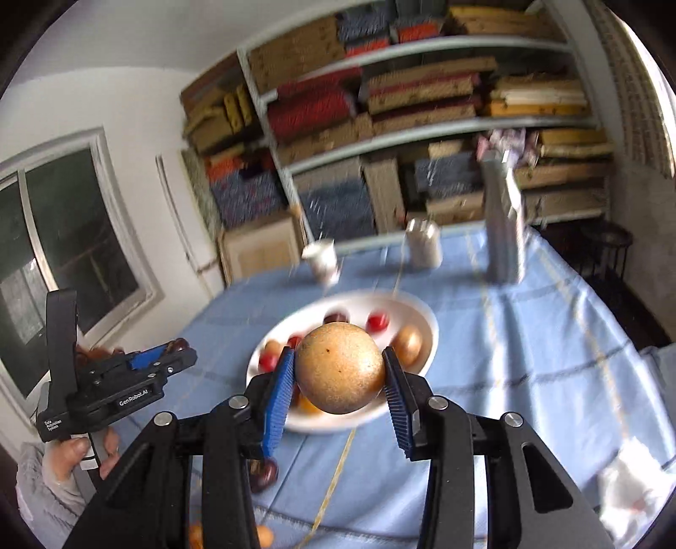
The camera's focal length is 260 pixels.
| range to the point at column 372, row 392 | 106 millimeters |
| the point at column 214, row 131 vs the round tan fruit at column 340, row 368 depth delta | 1251 millimeters |
| the point at column 331, row 386 z distance from camera | 104 millimeters |
| d(the round tan fruit at column 340, row 368, the point at column 372, row 392) | 18 millimeters |
| distance from camera to the point at column 409, row 200 | 1360 millimeters |
| point-to-point distance the point at column 331, row 386–the point at column 159, row 200 | 1704 millimeters |
| closer to camera (the point at column 339, row 96 vs the point at column 159, row 200) | The point at column 339, row 96 |
| the point at column 207, row 138 z-depth | 1382 millimeters |
